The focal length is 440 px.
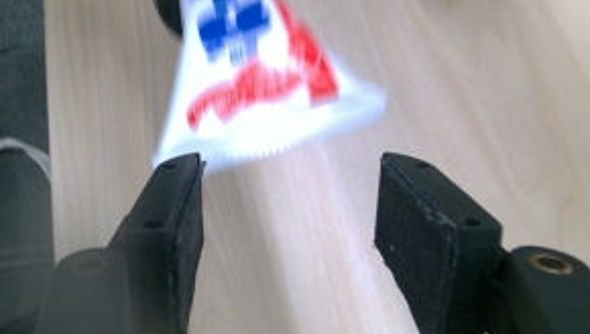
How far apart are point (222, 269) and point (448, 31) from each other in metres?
0.184

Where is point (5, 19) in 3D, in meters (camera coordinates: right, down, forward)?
(-0.658, -0.336, 0.935)

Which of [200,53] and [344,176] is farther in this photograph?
[344,176]

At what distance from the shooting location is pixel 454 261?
73mm

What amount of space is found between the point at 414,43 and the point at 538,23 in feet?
0.237

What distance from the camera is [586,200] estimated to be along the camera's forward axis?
0.228 m

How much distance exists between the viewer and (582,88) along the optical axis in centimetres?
25.0

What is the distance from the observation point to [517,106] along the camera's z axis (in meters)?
0.245

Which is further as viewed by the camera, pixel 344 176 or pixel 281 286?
pixel 344 176

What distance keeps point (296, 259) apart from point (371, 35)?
0.448 ft

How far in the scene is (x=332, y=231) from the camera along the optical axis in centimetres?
21.9

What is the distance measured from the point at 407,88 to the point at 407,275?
0.177m

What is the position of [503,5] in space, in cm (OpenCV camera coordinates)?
(12.1, -9.5, 26.9)

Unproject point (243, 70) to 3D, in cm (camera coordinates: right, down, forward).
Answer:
(-1.3, -2.5, 11.1)

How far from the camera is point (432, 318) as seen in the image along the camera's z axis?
0.079 metres

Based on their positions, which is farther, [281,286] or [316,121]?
[281,286]

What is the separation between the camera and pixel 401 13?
0.875 feet

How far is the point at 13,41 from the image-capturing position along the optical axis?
91.6cm

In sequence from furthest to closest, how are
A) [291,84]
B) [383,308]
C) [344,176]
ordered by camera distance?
1. [344,176]
2. [383,308]
3. [291,84]

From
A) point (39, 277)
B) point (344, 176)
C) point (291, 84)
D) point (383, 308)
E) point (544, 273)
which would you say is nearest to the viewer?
point (544, 273)

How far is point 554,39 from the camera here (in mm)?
261

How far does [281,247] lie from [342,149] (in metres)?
0.060

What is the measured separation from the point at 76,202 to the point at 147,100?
6.7 centimetres
